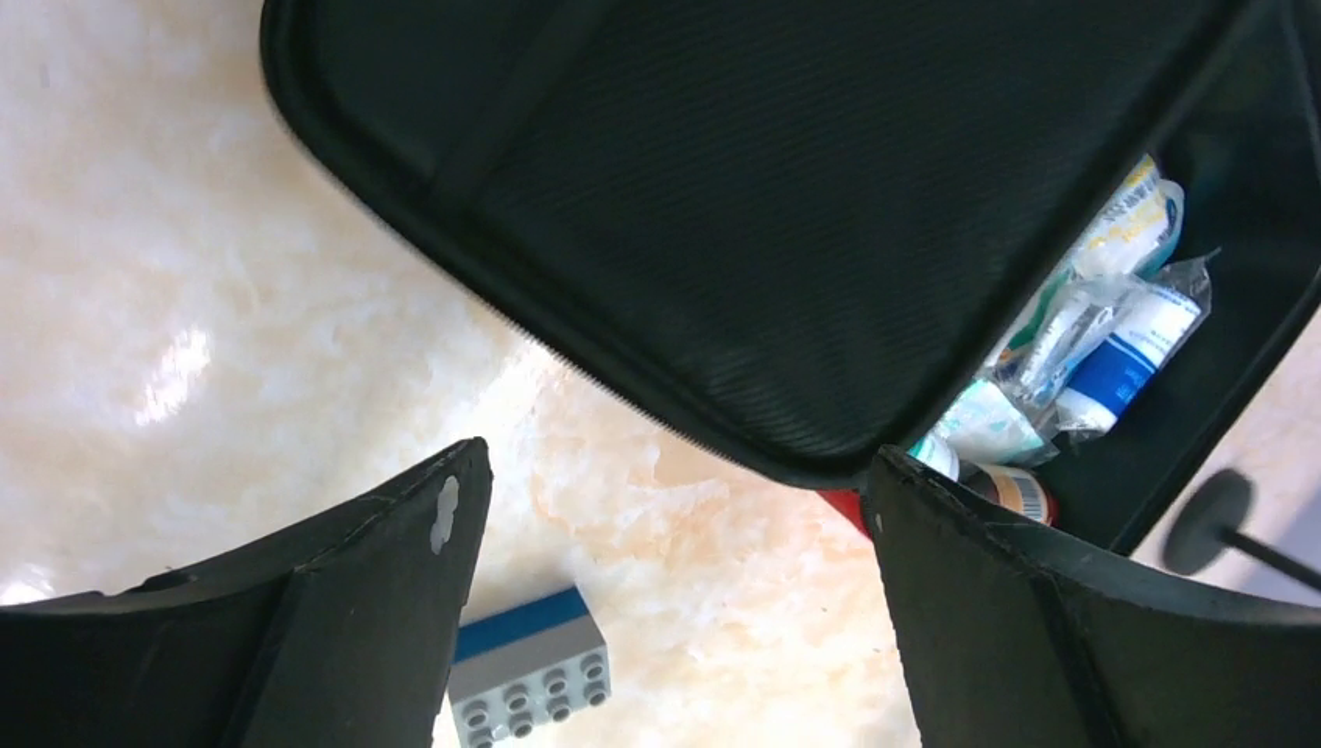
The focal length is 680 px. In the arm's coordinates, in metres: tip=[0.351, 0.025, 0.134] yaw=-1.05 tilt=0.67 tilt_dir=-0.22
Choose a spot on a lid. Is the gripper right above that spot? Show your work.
Lid: at (764, 195)
Going straight down, the gripper lands at: (580, 375)
Error right in the picture: about 0.053 m
Error up in the picture: about 0.049 m
Picture right, in the arm's axes = (cos(yaw), sin(yaw)) = (cos(-1.05), sin(-1.05)) = (0.498, -0.867)
Picture up, in the arm's axes = (-sin(yaw), cos(yaw)) = (0.867, 0.498)
Move = error right * picture right + error up * picture up = 0.053 * (0.498, -0.867) + 0.049 * (0.867, 0.498) = (0.069, -0.022) m
Target = tip + move = (0.351, 0.025) + (0.069, -0.022) = (0.420, 0.003) m
Length of the move = sqrt(0.069^2 + (-0.022)^2) = 0.072 m
Lined up (within 0.02 m)? 0.072 >= 0.02, so no
